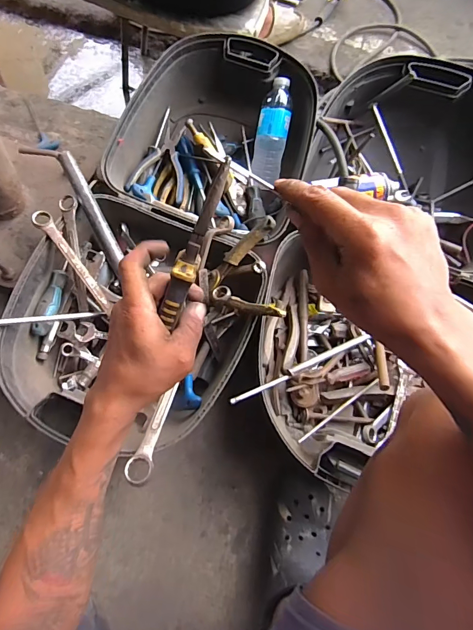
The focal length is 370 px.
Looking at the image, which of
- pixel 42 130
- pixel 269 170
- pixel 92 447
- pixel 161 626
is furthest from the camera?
pixel 42 130

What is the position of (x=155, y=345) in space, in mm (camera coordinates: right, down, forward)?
(-65, 22, 293)

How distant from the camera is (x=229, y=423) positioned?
0.66 m

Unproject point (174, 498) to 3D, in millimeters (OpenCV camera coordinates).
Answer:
(-103, 285, 620)

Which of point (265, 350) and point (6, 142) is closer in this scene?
point (265, 350)

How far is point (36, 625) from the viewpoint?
0.997ft

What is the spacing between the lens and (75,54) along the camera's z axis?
116.3 centimetres

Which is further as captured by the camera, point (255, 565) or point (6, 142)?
point (6, 142)

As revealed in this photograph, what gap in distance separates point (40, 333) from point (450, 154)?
0.91 m

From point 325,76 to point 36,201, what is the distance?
1.03 meters

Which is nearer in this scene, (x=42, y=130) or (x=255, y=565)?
(x=255, y=565)

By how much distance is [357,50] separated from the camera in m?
1.25

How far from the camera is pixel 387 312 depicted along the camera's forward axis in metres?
0.24

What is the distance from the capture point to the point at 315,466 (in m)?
0.54

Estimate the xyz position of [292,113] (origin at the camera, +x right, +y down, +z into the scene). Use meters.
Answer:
(0.111, -0.409, 0.728)

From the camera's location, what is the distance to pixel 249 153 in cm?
75.9

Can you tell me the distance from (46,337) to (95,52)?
3.686 feet

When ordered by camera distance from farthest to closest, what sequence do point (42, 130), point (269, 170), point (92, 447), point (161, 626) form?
point (42, 130), point (269, 170), point (161, 626), point (92, 447)

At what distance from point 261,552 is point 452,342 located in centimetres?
50.5

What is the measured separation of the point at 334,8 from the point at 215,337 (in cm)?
135.4

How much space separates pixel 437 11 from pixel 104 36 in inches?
50.14

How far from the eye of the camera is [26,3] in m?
1.16

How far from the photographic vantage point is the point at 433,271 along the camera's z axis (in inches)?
9.92
